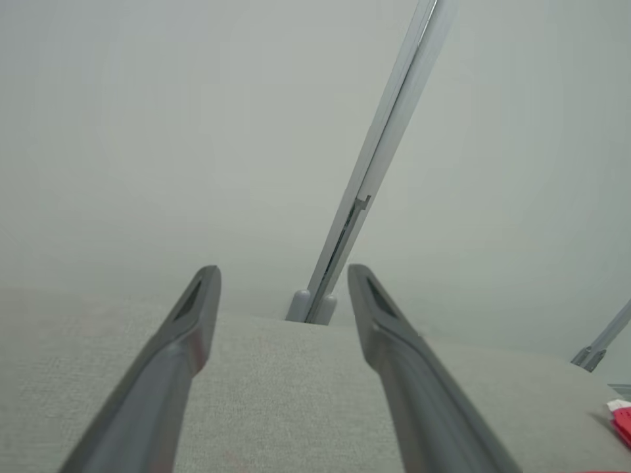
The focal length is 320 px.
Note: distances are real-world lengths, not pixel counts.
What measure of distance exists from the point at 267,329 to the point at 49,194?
1.639 feet

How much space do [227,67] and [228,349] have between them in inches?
18.42

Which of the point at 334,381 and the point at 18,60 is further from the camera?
the point at 18,60

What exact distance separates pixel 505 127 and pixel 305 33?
1.521ft

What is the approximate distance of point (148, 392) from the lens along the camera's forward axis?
60mm

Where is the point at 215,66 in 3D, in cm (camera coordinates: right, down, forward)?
(-17.2, -29.2, 54.7)

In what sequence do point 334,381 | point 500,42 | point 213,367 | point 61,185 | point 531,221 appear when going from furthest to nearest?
point 531,221
point 500,42
point 61,185
point 334,381
point 213,367

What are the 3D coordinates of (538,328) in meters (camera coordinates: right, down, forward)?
(0.696, 0.290, 1.024)

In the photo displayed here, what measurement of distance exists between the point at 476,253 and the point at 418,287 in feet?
0.555

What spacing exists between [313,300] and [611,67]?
83.1cm

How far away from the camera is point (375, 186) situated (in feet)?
2.325

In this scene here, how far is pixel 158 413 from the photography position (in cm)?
5.8

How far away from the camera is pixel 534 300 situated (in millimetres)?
965

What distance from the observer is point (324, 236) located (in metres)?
0.732

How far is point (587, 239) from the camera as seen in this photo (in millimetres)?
906

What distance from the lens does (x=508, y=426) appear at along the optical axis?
389 millimetres

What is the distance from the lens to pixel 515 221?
82.8 cm

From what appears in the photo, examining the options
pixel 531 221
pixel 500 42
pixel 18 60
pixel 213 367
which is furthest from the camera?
pixel 531 221

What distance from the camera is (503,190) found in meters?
0.783

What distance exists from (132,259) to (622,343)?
1.571 m

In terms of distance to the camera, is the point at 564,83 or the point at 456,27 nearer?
the point at 456,27

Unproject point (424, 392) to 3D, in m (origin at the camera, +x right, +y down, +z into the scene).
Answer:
(0.022, 0.032, 0.064)

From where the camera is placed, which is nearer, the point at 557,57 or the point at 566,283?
the point at 557,57
